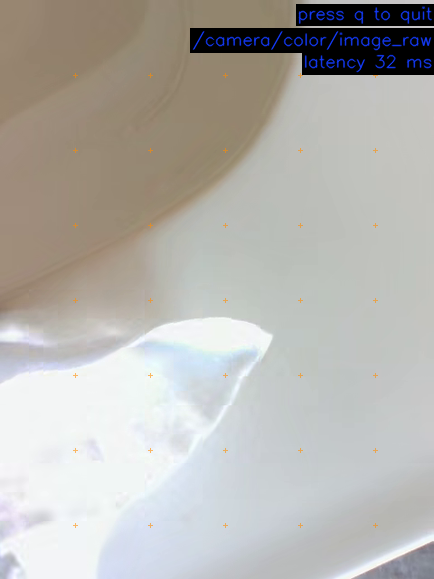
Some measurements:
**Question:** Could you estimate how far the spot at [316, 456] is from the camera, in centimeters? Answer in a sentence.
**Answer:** The estimated depth of the spot at [316, 456] from the camera is 18.6 centimetres.

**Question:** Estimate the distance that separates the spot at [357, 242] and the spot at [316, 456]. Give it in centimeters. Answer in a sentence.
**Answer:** The distance separating the spot at [357, 242] and the spot at [316, 456] is roughly 7.4 centimetres.

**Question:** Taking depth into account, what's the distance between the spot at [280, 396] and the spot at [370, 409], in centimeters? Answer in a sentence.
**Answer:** The direct distance between the spot at [280, 396] and the spot at [370, 409] works out to 3.1 centimetres.

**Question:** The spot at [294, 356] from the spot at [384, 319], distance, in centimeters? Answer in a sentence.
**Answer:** A string stretched from the spot at [294, 356] to the spot at [384, 319] would measure 3.2 centimetres.

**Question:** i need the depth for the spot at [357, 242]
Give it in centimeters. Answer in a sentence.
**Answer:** The camera is separated from the spot at [357, 242] by 17.4 centimetres.

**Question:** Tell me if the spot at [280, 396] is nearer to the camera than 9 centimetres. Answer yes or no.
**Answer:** No.

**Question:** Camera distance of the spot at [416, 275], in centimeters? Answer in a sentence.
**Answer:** From the lens, the spot at [416, 275] is about 17.7 centimetres away.

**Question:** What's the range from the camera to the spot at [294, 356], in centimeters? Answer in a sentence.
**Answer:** From the viewpoint of this photo, the spot at [294, 356] is 18.0 centimetres away.

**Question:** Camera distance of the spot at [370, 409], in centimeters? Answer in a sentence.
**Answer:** The camera depth at the spot at [370, 409] is 18.4 centimetres.

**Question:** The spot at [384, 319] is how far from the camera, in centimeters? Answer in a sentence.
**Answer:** The distance from the camera to the spot at [384, 319] is 17.9 centimetres.

